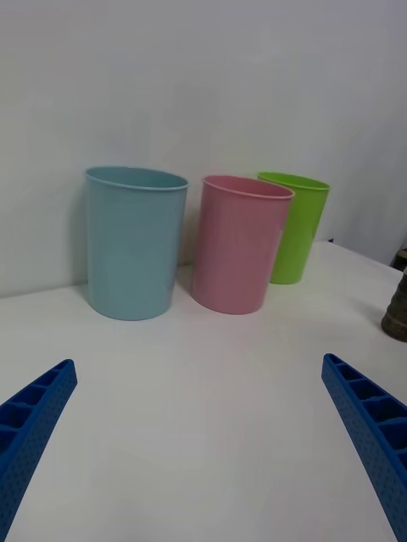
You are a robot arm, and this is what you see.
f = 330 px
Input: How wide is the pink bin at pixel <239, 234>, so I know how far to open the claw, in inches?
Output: roughly 5.3 in
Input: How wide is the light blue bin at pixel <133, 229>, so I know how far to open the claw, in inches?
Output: roughly 5.2 in
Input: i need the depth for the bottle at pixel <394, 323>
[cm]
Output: roughly 56.8 cm
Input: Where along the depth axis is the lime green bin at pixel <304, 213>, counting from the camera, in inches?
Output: roughly 26.1 in
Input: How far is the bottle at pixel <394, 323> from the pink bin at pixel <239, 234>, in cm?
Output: roughly 31.4 cm
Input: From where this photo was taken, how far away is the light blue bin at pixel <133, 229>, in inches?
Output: roughly 17.8 in
